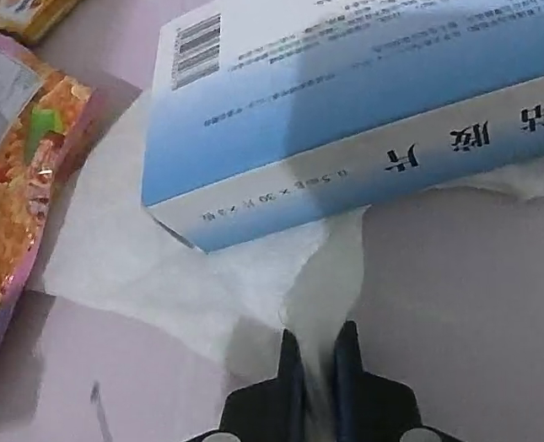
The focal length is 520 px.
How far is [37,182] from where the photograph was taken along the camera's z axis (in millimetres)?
190

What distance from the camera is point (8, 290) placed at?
177mm

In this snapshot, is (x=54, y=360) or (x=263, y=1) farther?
(x=54, y=360)

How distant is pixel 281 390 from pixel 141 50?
17.6 cm

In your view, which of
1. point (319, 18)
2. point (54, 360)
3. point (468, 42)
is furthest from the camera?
point (54, 360)

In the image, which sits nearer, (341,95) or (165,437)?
(341,95)

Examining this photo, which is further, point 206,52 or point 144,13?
point 144,13

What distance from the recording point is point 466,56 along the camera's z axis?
10.7 cm

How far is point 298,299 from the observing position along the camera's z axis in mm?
138

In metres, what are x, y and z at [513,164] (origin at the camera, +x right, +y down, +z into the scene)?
(0.062, -0.015, 0.124)

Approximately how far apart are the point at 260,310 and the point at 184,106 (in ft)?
0.194

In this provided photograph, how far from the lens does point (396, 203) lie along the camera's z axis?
0.138 m

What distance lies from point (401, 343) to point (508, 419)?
32 millimetres

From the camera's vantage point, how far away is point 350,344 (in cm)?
11.1

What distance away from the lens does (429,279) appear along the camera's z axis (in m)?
0.126

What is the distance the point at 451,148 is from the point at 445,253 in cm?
2.7

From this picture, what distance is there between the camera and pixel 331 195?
13.3cm

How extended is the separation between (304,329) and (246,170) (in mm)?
44

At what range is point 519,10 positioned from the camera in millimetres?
106

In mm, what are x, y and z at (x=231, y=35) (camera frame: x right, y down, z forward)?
(-12, -53, 143)

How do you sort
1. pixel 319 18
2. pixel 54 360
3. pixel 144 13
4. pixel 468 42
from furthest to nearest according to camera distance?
pixel 144 13 > pixel 54 360 > pixel 319 18 > pixel 468 42

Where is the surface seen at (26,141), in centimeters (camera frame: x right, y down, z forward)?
(-10.3, -3.3, 19.8)

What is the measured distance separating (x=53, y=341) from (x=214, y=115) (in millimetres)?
102
